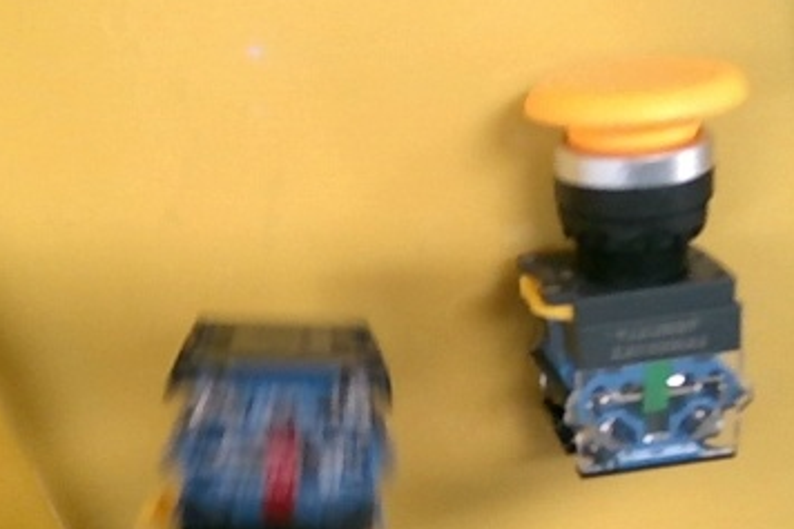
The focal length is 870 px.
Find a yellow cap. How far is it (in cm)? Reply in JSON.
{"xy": [623, 106], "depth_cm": 15.7}
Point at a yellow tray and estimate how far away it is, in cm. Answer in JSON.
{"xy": [7, 68], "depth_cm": 17.3}
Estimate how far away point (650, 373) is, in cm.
16.8
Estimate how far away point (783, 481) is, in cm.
21.1
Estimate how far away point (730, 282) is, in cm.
16.5
